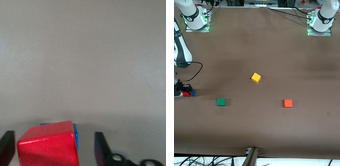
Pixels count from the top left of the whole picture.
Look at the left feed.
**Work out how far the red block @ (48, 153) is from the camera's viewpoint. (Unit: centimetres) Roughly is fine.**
14

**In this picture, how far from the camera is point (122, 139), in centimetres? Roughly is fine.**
24

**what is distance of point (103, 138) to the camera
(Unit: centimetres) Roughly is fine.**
14

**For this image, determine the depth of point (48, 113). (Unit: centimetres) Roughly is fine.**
23

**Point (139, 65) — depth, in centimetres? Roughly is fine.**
25

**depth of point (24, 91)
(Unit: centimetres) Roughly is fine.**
23

